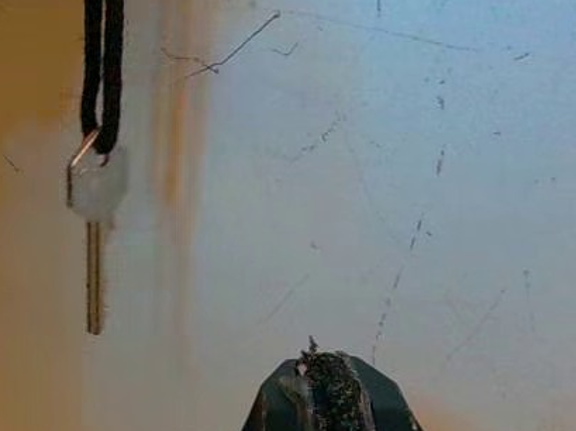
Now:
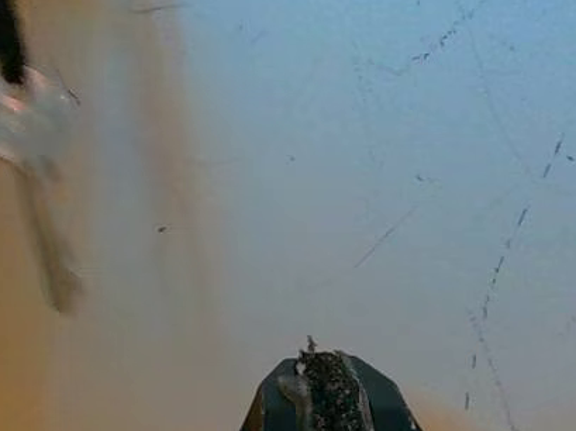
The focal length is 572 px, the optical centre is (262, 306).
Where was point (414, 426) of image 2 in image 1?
on the gripper
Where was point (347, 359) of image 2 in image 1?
on the gripper
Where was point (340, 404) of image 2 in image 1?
on the gripper
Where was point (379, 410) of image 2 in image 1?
on the gripper
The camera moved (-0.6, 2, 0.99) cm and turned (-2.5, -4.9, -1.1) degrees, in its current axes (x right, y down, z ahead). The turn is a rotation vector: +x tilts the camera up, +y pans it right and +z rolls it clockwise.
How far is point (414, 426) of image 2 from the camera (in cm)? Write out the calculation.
Same point in image 1: it moves with the camera, so can't triangulate
Depth ≈ 8.1 cm
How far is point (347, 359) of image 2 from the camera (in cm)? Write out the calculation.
Same point in image 1: it moves with the camera, so can't triangulate
Depth ≈ 9.2 cm
